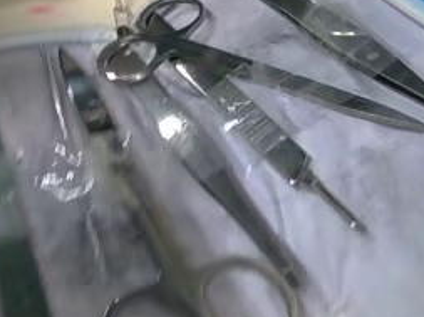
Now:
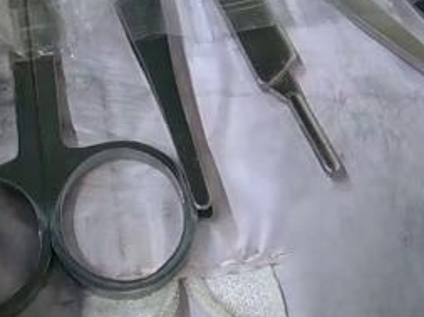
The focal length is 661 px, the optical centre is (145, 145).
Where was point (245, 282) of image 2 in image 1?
out of view
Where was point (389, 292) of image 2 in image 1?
[421, 313]
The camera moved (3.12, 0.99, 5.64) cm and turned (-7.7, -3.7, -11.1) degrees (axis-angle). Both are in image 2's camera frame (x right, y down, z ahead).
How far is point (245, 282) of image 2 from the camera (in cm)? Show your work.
Match in image 1: out of view, so can't triangulate
Depth by eye: about 9.6 cm
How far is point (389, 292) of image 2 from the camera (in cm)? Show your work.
Match in image 1: (421, 313)
Lens distortion: small
With the camera's turn undone = (421, 313) rotated by (7.7, 3.7, 11.1) degrees = (434, 278)
Shift in x = 434 - 389 = 45 px
Pixels from centre = 434 - 145 = 289 px
Depth = (focal length * move right - pixels from centre * move ahead) / shift = (661 * 3.12 - 289 * 5.64) / 45 = (2062.32 - 1629.96) / 45 = 432.36 / 45 = 9.6 cm
